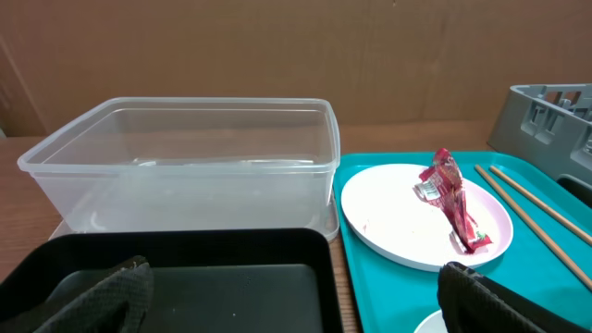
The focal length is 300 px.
Which way should the camera pan to push the plate at (400, 225) out of the frame as quickly as possible: left or right?
[A] left [B] right
[A] left
Sorting the image centre and the plate at (400, 225) by x ascending, which comes first, the centre or the object?
[A] the object [B] the centre
[B] the centre
With sorted(objs, key=lambda o: -o.x), would the red wrapper appear before or after a detection at the image's centre column?
[A] after [B] before
[B] before
